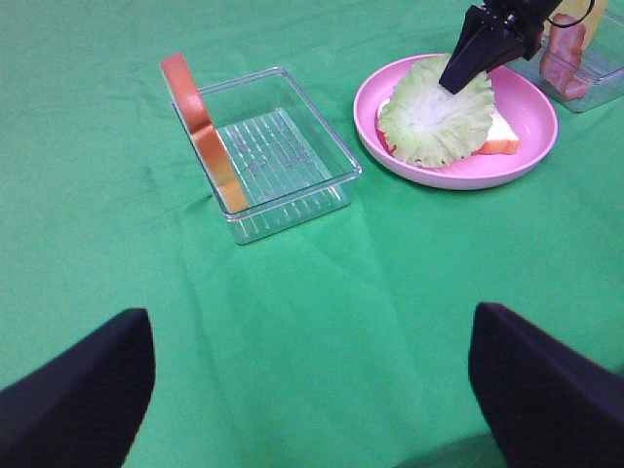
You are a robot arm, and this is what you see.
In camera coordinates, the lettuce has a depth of 489 mm.
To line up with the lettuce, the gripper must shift right.
